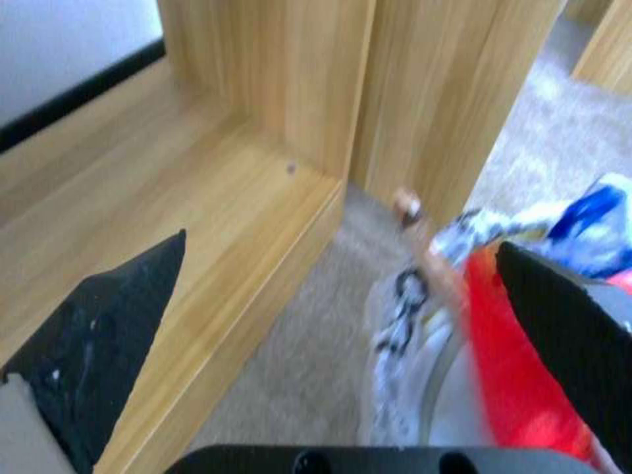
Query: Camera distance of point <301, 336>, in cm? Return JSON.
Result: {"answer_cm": 44.4}
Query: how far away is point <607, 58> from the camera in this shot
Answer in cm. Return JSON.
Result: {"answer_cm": 85.0}
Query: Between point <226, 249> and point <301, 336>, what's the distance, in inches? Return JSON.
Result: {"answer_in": 5.4}
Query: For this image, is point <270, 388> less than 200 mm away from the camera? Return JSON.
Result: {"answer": false}
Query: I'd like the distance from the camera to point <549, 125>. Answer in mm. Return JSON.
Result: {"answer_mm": 808}
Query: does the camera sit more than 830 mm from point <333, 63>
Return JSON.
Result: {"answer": false}
